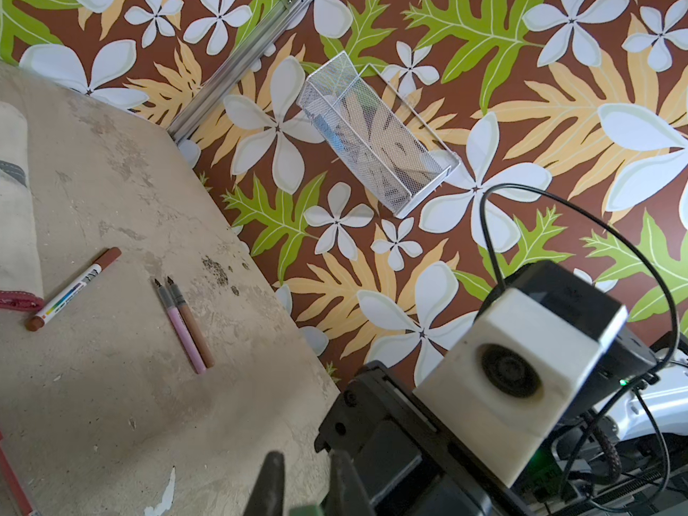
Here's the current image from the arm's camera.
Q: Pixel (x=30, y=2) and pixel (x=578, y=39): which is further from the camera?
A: Of the pair pixel (x=30, y=2) and pixel (x=578, y=39), the one farther out is pixel (x=578, y=39).
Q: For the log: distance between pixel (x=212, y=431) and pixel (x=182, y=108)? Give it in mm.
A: A straight line from pixel (x=212, y=431) to pixel (x=182, y=108) would be 663 mm long.
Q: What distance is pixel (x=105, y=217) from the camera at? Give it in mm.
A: From the lens, pixel (x=105, y=217) is about 407 mm away.
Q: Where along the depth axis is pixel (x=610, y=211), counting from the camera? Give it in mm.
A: Pixel (x=610, y=211) is at a depth of 652 mm.
